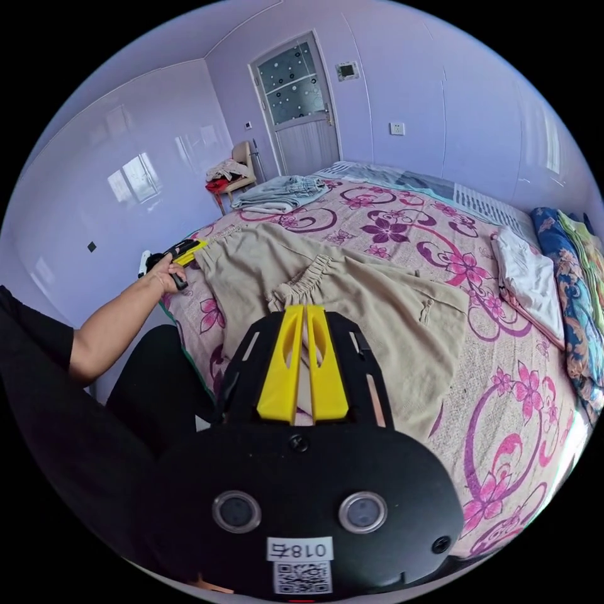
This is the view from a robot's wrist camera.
**Question:** The point at (167, 351) or the point at (379, 241), which one's closer?
**Answer:** point at (167, 351)

**Question:** The point at (341, 385) — depth (mm)?
**Answer:** 68

**Question:** Range to the point at (433, 427) (mm)?
**Answer:** 183

**Question:** what depth is the point at (228, 166) at
Use mm.
**Answer:** 1686

